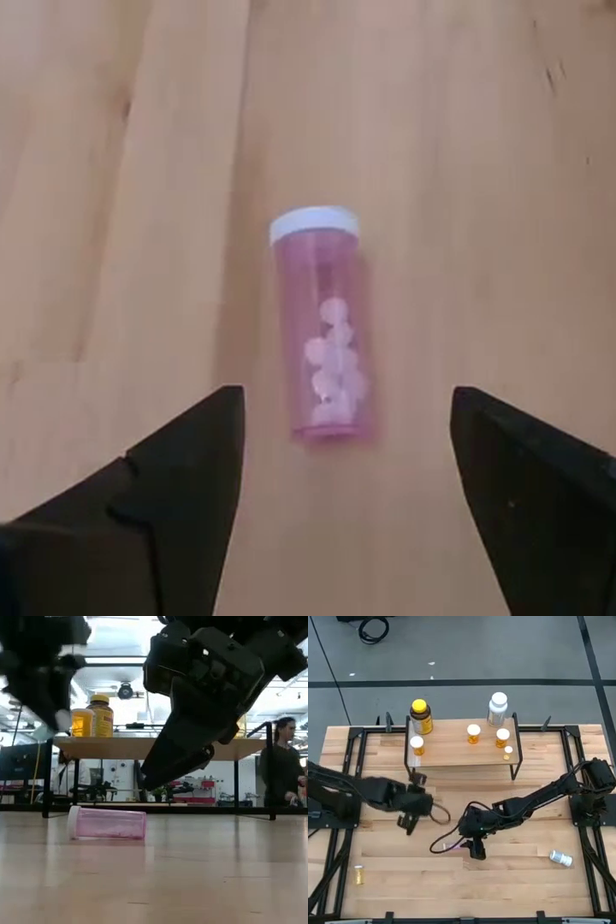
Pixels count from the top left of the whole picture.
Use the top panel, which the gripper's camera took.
Prompt: Judging by the image, how wide do you think the small pink white-capped vial @ (x=320, y=329) is? Measure in millimetres.
Response: 25

Prompt: Actual length of the small pink white-capped vial @ (x=320, y=329), please. Measure in millimetres.
Response: 63

Prompt: What's the camera depth reading for the small pink white-capped vial @ (x=320, y=329)? Measure in millimetres.
Response: 164

